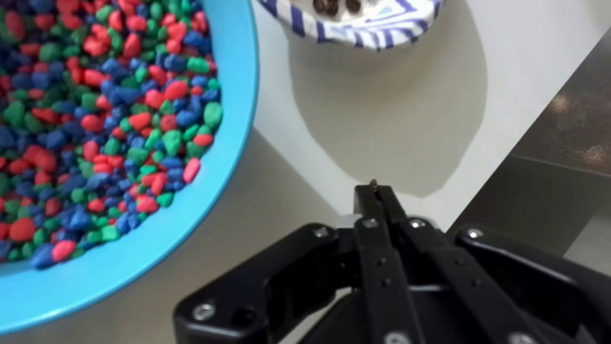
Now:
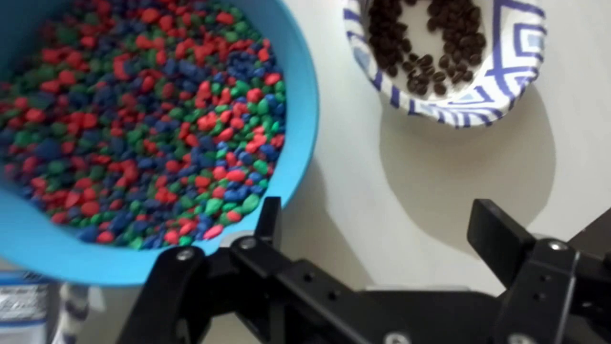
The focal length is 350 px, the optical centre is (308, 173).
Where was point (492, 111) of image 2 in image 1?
[416, 22]
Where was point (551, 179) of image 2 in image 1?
[483, 92]
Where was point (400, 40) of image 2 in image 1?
out of view
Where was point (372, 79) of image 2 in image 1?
[264, 2]
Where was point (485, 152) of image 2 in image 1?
[414, 74]
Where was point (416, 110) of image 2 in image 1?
[326, 35]
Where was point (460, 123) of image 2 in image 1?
[381, 44]
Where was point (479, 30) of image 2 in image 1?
out of view
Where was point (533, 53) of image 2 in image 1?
out of view
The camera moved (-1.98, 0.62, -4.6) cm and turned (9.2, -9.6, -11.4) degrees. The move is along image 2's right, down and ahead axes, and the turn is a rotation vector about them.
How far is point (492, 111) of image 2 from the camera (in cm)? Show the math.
Match in image 1: (416, 22)
Lens distortion: small
Without the rotation = (416, 22) rotated by (-9.2, 9.6, 11.4) degrees = (500, 106)
Parallax in x = 500 − 492 = 8 px, too small to triangulate
Depth ≈ 23.3 cm
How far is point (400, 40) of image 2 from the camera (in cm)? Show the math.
Match in image 1: out of view, so can't triangulate
Depth ≈ 25.7 cm
